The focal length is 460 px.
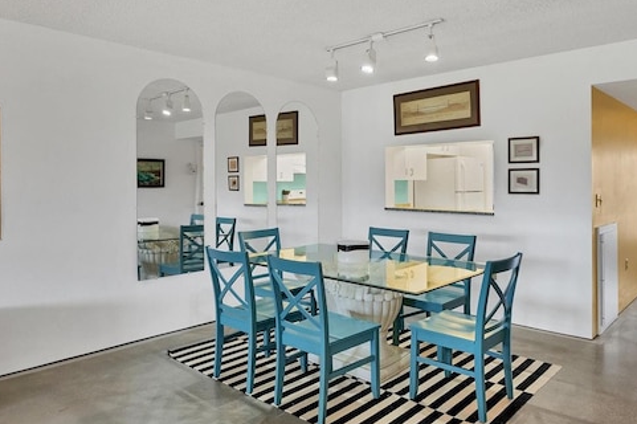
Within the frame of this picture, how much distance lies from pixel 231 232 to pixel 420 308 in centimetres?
217

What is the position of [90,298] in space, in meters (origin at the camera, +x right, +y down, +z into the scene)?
(-1.76, 0.67, 3.77)

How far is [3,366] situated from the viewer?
11.2 ft

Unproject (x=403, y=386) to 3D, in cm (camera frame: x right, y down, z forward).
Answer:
(57, 115, 302)

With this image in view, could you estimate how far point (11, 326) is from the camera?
342 centimetres

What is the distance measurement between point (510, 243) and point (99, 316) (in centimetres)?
361

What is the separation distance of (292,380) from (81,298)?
1.79m

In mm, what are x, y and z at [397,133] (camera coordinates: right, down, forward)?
(904, -891, 5037)

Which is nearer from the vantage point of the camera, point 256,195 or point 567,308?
point 567,308

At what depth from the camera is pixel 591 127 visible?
12.0 feet

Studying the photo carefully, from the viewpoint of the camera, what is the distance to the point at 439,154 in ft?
15.8

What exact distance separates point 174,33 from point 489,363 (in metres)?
3.42

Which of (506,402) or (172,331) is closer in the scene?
(506,402)

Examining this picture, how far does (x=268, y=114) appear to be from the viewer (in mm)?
4901

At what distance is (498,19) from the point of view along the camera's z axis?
3.00 meters

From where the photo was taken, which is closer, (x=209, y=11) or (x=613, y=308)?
(x=209, y=11)

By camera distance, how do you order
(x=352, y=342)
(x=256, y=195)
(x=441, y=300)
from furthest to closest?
(x=256, y=195) > (x=441, y=300) > (x=352, y=342)

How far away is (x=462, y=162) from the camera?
4.60 meters

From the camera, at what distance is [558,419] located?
2523mm

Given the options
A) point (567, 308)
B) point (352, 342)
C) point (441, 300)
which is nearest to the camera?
point (352, 342)

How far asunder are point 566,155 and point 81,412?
13.2 feet

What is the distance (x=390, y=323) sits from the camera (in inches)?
134

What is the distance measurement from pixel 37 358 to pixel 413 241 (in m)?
3.47
